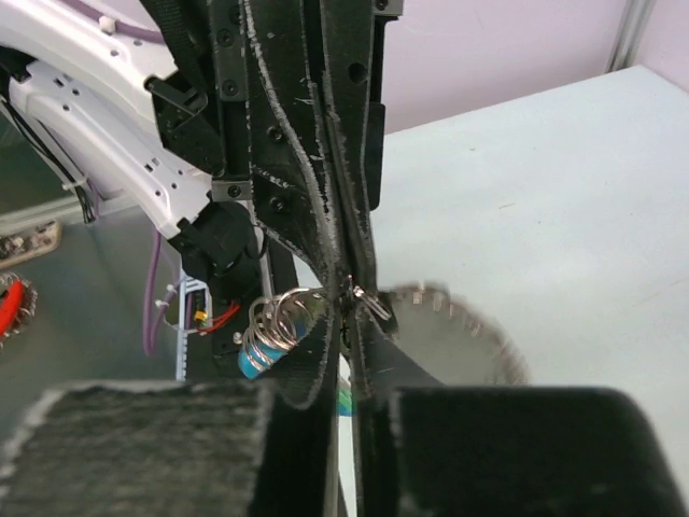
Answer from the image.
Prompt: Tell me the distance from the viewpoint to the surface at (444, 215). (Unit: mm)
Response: approximately 600mm

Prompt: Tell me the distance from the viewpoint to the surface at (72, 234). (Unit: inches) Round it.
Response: approximately 28in

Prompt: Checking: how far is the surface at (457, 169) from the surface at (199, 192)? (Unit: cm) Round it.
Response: approximately 40cm

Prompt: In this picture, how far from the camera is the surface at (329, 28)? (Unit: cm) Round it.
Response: approximately 16cm

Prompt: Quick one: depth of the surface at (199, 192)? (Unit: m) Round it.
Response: approximately 0.45m

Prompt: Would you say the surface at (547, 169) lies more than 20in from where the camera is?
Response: yep

